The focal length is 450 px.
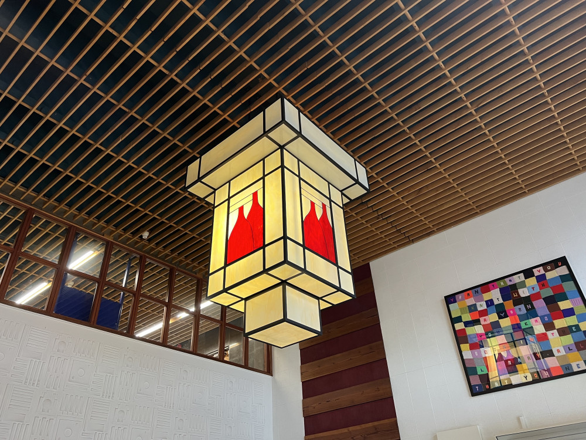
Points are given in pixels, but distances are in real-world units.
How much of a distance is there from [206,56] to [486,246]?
11.6 ft

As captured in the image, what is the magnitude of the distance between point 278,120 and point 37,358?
3.06m

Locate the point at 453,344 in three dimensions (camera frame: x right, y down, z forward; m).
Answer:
(1.68, 1.30, 4.72)

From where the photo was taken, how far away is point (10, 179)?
4379 mm

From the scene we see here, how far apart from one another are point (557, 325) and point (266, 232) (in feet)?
10.3

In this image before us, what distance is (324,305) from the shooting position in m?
3.10

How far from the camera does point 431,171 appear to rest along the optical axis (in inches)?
178

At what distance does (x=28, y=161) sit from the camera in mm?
4277

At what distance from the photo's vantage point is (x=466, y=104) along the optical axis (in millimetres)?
3816

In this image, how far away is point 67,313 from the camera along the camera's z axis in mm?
4445

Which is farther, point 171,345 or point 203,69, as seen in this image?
point 171,345

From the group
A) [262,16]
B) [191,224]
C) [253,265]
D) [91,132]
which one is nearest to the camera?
[253,265]

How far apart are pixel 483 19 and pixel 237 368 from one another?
460cm

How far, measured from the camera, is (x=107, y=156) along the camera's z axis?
4.27 metres

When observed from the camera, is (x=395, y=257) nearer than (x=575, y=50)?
No

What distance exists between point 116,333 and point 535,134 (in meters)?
4.58

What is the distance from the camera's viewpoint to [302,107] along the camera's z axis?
3758mm

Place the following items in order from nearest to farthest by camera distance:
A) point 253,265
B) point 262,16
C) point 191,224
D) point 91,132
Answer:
point 253,265
point 262,16
point 91,132
point 191,224

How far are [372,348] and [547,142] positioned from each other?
114 inches

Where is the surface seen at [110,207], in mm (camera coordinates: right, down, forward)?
(-1970, -136, 4844)

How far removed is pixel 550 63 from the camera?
3480mm

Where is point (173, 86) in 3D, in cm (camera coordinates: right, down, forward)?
(-97, -107, 362)

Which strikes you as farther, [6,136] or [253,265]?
[6,136]
